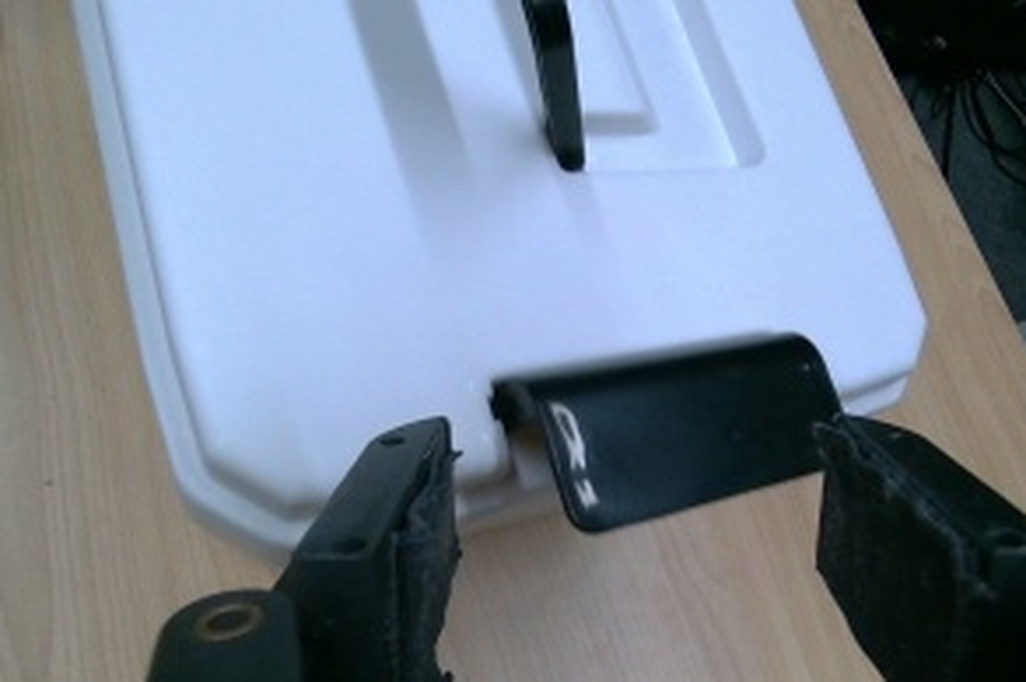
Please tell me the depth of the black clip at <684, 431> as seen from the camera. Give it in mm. It's 141 mm away.
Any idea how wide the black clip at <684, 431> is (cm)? I'd put it at 2.9 cm.
